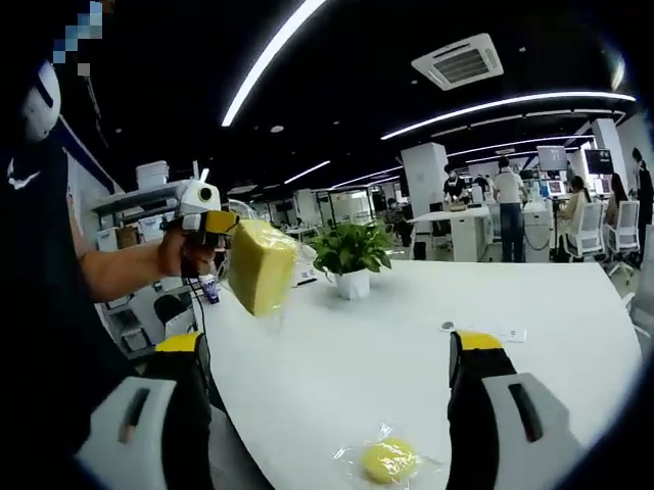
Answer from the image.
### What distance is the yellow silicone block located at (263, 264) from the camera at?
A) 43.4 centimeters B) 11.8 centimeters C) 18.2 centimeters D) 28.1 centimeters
C)

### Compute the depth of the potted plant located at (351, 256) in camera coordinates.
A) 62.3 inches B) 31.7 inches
B)

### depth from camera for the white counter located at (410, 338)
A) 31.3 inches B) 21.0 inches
B)

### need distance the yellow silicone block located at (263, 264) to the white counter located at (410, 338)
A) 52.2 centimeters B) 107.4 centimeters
A)

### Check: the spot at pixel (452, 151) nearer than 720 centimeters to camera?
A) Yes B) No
A)

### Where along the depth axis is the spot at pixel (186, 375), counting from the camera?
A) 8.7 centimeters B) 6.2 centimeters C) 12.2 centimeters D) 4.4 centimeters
B)

